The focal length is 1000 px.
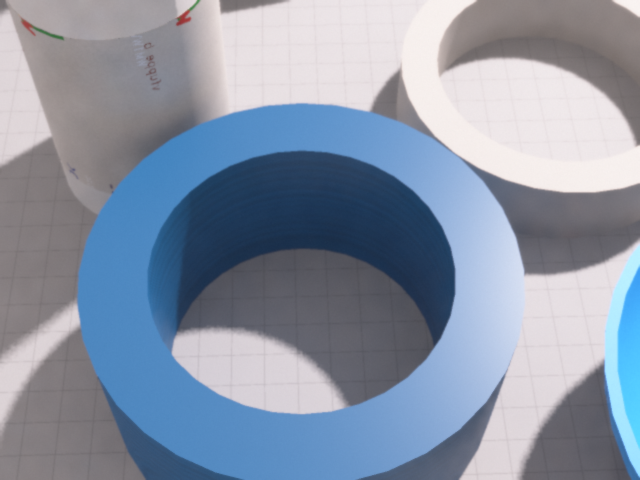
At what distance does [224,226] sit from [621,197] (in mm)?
117

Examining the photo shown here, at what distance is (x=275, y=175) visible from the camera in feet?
0.905

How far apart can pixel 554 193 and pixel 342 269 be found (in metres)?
0.067

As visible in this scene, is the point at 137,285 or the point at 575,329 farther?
the point at 575,329

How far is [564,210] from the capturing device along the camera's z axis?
0.298 m

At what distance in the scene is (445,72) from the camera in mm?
349

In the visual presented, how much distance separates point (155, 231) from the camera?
0.831ft

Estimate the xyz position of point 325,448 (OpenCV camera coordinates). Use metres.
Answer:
(0.001, 0.046, 0.221)

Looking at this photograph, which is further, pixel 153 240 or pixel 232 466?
pixel 153 240

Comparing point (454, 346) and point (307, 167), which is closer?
point (454, 346)

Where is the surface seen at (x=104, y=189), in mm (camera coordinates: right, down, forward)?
(-64, -15, 300)

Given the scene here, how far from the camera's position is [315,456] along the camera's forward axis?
0.220 m

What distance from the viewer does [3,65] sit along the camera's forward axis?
1.148 feet

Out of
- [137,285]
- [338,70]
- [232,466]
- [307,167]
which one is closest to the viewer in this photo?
[232,466]

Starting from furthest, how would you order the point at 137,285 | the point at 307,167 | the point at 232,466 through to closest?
the point at 307,167 → the point at 137,285 → the point at 232,466

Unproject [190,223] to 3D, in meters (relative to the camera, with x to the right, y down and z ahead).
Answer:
(-0.035, -0.004, 0.270)

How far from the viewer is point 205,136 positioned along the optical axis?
0.271 meters

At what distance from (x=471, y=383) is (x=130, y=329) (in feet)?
0.266

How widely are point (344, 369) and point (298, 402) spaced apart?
0.65 inches

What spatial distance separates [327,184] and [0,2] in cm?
16.4

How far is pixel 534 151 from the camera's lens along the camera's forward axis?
0.330 m

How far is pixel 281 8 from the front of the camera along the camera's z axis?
366 millimetres

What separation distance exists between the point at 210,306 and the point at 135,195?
5.1 centimetres
